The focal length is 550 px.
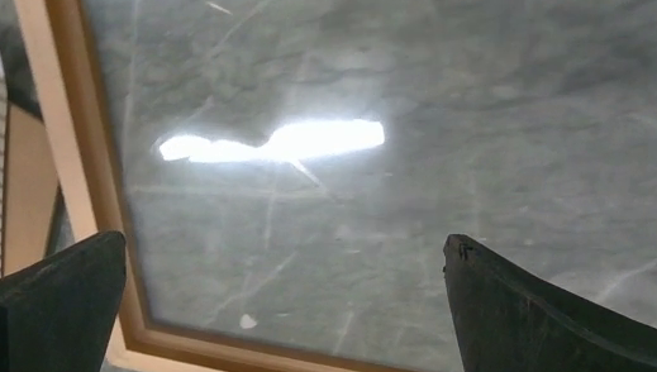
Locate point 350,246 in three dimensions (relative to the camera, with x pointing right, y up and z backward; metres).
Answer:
(0.009, -0.027, -0.248)

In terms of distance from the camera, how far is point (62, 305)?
0.109 meters

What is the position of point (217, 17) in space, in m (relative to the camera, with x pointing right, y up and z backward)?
(-0.044, 0.067, -0.215)

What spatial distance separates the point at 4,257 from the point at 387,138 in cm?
22.9

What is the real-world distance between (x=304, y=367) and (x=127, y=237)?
0.367ft

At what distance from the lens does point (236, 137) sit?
0.238 m

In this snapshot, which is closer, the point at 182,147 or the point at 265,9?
the point at 265,9

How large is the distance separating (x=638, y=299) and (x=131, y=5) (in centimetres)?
23.7

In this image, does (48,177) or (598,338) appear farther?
(48,177)

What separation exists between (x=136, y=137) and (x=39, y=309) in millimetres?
163

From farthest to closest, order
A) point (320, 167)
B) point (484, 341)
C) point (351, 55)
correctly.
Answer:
1. point (320, 167)
2. point (351, 55)
3. point (484, 341)

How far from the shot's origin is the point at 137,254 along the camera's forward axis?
0.285 m

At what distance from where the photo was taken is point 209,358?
0.949 ft

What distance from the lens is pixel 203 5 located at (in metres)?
0.214

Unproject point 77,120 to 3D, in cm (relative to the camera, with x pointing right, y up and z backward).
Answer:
(-11.1, 2.9, -23.6)

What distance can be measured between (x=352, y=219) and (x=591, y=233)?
9.5cm

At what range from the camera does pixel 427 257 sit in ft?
0.788

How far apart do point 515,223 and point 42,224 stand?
232mm

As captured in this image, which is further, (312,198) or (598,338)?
(312,198)

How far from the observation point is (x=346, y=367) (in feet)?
0.904

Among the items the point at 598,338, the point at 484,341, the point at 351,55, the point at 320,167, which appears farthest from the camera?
the point at 320,167

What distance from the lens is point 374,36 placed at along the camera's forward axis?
20.3 centimetres

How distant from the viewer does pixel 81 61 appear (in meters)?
0.229
